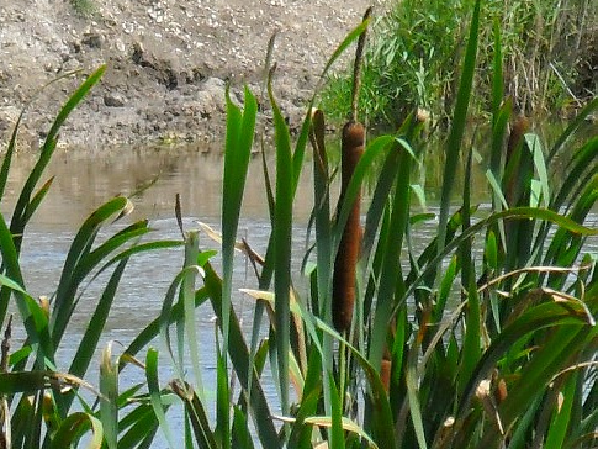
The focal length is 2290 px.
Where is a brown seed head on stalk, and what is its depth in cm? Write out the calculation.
Location: (354, 214)
Endpoints: (342, 332), (369, 9)
Size in the image = √((369 − 342)² + (332 − 9)²) = 324 px
Physical size ≈ 31.0 cm
Distance = focal length × physical size / size in the image = 2290 × 31.0 / 324 = 219.1 cm
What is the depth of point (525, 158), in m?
2.338
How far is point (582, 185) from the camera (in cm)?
230.1
